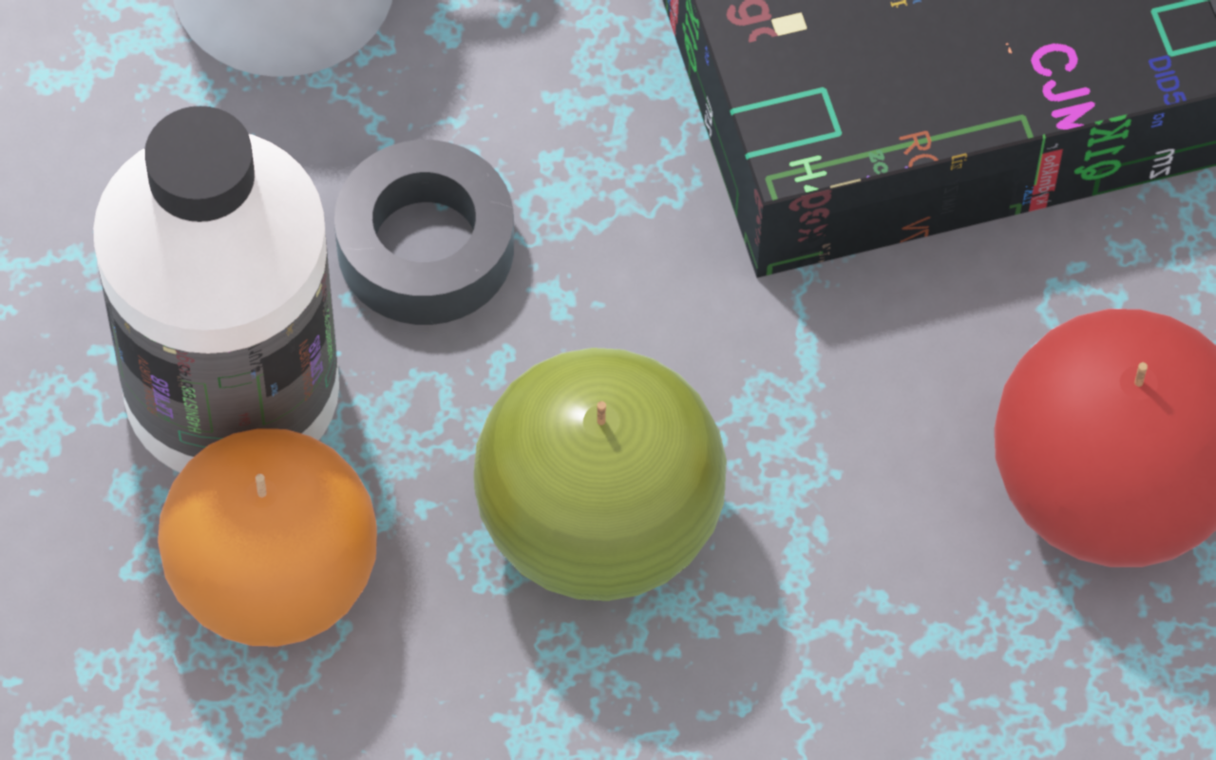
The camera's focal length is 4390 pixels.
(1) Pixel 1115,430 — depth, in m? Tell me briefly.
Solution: Pixel 1115,430 has a depth from the camera of 1.26 m.
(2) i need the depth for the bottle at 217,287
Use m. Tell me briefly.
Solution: Relative to the camera, the bottle at 217,287 sits at a depth of 1.24 m.
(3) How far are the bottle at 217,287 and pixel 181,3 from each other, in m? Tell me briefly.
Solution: From the bottle at 217,287 to pixel 181,3 it is 0.18 m.
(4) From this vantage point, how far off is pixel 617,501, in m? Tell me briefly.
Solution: The camera sees pixel 617,501 at a depth of 1.26 m.
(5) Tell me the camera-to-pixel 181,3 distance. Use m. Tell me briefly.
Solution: Pixel 181,3 sits 1.39 m from the camera.
